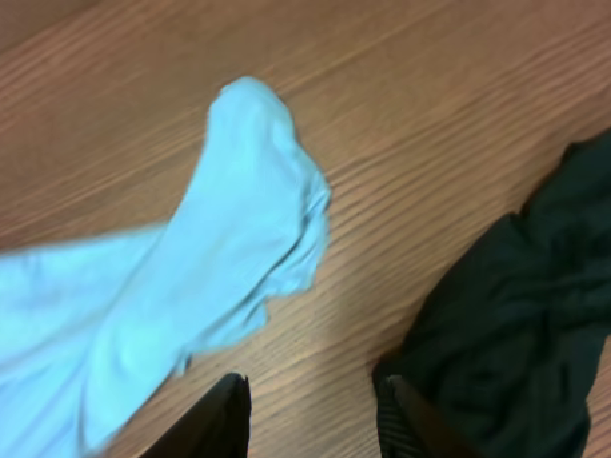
With respect to the fingertips, the light blue garment at x=56, y=327 shows up on the left side of the frame.
From the camera's view, the hand is located, with respect to the black garment at x=575, y=274, on the left.
